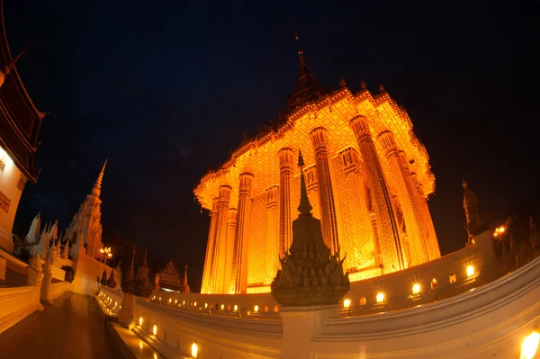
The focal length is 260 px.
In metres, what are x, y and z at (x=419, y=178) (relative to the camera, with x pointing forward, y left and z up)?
(17.05, -9.84, 0.06)

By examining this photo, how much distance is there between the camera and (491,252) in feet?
15.2

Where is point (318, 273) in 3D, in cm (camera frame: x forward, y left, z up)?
(261, -48, -95)

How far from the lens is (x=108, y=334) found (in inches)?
249

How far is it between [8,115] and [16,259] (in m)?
9.18

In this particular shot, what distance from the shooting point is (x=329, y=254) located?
282 centimetres

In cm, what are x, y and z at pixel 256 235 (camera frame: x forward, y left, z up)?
(1834, 92, -394)

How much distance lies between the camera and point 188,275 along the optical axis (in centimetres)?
4225

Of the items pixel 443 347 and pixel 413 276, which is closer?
pixel 443 347

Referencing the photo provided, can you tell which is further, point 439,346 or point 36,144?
point 36,144

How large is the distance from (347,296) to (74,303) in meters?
13.6

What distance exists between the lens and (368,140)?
11688mm

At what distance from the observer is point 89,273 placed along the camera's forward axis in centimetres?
2769

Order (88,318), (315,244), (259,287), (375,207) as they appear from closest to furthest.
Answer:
1. (315,244)
2. (88,318)
3. (375,207)
4. (259,287)

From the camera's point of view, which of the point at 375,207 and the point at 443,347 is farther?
the point at 375,207

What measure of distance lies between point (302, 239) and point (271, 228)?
14440mm

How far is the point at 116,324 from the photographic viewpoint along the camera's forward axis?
7.75 meters

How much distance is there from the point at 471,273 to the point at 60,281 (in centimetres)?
2506

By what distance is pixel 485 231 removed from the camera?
4812 mm

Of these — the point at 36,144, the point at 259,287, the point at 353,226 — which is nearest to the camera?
the point at 353,226

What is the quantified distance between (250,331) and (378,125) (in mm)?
12975

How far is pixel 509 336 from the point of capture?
1461 millimetres

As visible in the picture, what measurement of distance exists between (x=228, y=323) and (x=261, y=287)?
13.4 metres
